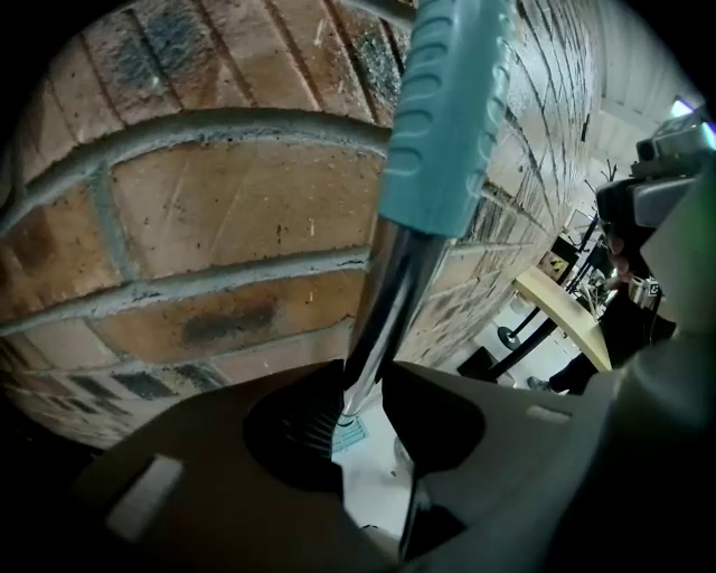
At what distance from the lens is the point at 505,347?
1.20 meters

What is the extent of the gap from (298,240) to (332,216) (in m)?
0.02

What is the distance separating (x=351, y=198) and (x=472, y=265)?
19.8 cm

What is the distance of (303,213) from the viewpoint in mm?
65

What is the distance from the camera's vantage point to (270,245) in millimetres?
67

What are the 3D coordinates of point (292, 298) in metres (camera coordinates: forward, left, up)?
(0.092, 0.038, -0.009)

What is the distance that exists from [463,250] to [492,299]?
520 mm

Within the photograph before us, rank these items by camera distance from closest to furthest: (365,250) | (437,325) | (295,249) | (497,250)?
(295,249) → (365,250) → (497,250) → (437,325)

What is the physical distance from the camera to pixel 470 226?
135 millimetres

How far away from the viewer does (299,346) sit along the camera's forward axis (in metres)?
0.12

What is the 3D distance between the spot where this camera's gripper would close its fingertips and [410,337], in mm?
159

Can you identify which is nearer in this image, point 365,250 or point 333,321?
point 365,250

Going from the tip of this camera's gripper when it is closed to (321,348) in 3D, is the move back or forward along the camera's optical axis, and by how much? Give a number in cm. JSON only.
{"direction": "forward", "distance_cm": 3.3}

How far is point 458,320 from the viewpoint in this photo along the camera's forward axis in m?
0.38

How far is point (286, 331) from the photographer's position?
0.351 ft

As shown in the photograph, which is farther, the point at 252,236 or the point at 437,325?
the point at 437,325

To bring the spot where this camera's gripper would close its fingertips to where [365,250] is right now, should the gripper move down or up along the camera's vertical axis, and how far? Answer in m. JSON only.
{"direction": "up", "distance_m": 0.071}

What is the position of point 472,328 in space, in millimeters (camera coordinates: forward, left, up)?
(729, -556, -231)

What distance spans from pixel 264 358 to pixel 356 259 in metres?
0.10

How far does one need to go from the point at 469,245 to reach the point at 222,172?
19.8 centimetres

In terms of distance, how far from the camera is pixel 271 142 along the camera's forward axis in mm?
43

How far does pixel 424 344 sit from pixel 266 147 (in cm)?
39.0

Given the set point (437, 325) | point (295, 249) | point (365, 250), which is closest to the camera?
point (295, 249)

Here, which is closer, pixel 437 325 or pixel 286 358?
pixel 286 358

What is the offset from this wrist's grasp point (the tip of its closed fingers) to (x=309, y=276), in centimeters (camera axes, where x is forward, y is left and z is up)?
(-2.2, 3.5, 5.6)

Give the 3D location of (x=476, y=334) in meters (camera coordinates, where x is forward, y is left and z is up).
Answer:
(1.155, -0.919, -0.416)

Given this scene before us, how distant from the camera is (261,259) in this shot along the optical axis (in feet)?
0.23
